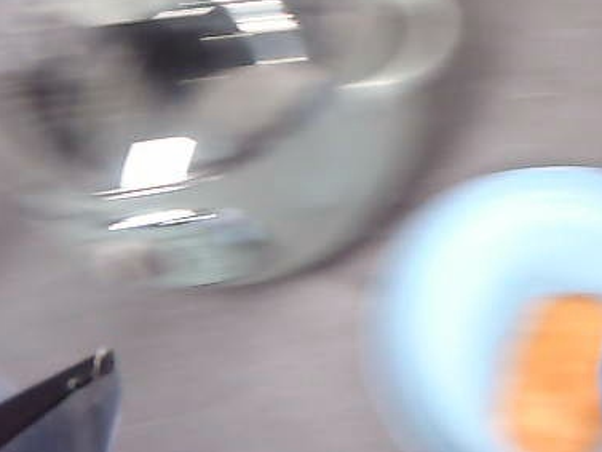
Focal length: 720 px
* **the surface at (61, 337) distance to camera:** 496 mm
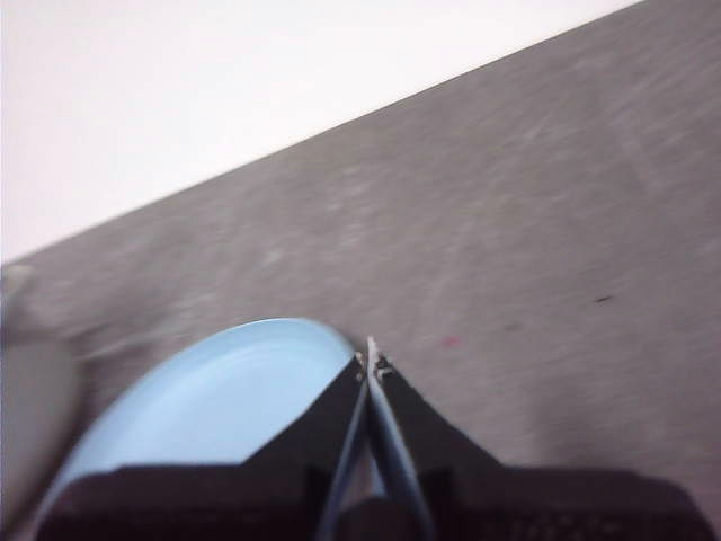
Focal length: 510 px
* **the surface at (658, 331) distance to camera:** 253 mm
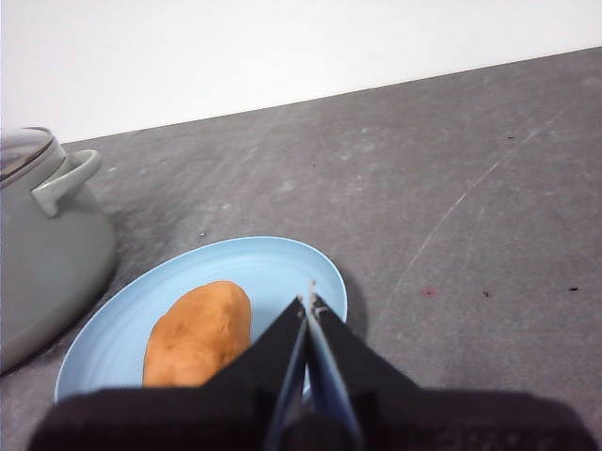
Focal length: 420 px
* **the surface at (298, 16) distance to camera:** 699 mm
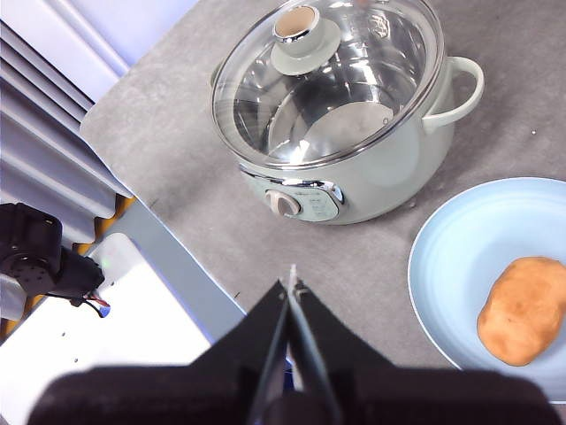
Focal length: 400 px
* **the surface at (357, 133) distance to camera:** 502 mm
